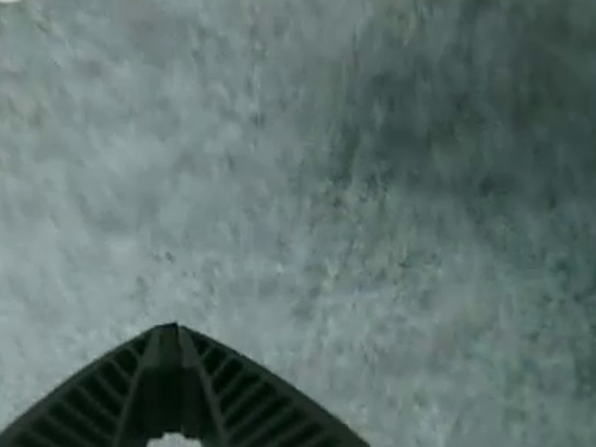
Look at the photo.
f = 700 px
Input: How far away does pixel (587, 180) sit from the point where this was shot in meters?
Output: Depth: 0.211 metres.
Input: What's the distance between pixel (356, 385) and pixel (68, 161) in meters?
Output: Straight line: 0.112 metres.
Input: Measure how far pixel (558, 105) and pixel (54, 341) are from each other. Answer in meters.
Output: About 0.166 metres, straight-line.
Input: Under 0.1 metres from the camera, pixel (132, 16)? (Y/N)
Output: N
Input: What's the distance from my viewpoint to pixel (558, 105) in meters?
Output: 0.208 metres or so.
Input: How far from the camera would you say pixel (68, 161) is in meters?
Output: Depth: 0.207 metres.
